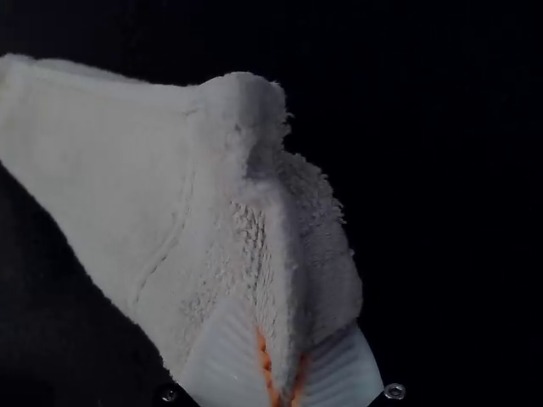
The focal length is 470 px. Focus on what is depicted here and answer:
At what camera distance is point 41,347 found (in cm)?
28.3

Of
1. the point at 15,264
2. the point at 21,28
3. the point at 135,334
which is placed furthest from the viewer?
the point at 21,28

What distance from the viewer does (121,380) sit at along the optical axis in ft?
0.79

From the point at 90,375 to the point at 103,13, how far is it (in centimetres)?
26.6

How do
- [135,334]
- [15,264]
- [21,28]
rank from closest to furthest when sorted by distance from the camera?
[135,334]
[15,264]
[21,28]

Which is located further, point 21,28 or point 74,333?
point 21,28

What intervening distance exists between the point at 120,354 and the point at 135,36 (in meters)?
0.21

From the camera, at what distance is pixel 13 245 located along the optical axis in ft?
1.05

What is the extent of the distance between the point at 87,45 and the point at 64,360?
0.23 meters

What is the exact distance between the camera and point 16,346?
0.30 m

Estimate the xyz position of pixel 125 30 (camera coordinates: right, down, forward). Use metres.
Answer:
(-0.110, -0.131, 0.299)

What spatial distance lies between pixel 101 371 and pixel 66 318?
1.89 inches

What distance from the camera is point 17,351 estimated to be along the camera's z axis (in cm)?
29.8

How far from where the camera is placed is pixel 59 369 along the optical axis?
27.0 cm

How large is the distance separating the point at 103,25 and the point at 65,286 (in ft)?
0.64

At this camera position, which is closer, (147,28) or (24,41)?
(147,28)

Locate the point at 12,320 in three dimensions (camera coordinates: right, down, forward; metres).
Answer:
(-0.212, 0.087, 0.307)

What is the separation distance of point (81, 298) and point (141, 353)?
6.3 cm

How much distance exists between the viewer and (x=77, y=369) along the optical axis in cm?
26.1

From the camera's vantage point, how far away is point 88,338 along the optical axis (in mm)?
259

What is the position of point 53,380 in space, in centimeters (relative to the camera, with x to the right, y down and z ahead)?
(-15.8, 11.8, 27.2)

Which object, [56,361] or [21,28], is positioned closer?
[56,361]

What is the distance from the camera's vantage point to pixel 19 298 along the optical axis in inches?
12.02
